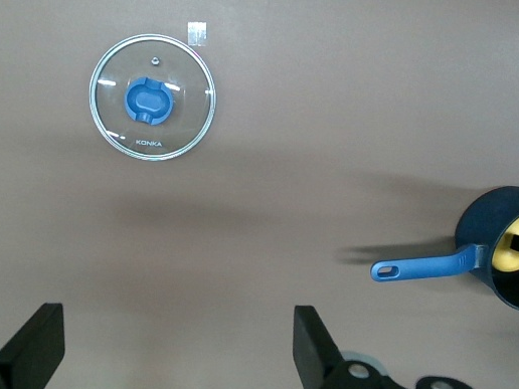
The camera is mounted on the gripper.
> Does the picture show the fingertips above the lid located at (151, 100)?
no
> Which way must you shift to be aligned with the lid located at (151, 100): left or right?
left
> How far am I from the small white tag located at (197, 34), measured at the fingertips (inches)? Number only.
17.0
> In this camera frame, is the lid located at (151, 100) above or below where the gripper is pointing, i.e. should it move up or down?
up
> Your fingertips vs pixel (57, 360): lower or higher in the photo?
higher
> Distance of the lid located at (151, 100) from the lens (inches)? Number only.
19.0
